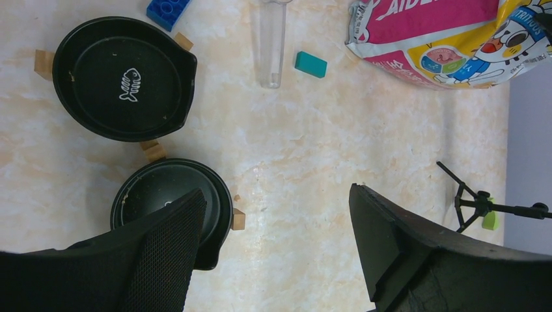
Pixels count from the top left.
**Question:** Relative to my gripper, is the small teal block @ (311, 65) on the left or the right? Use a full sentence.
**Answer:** For alignment with the small teal block @ (311, 65), the direction of travel is right.

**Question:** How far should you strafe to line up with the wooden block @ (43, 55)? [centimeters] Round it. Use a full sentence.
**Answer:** Lining my fingers up with the wooden block @ (43, 55) takes a sideways move of 22 centimeters left.

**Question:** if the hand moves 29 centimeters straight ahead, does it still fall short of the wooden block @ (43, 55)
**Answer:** No

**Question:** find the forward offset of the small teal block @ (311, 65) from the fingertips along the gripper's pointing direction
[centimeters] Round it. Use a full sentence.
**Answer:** The approach-axis offset between the TCP and the small teal block @ (311, 65) is 31 centimeters.

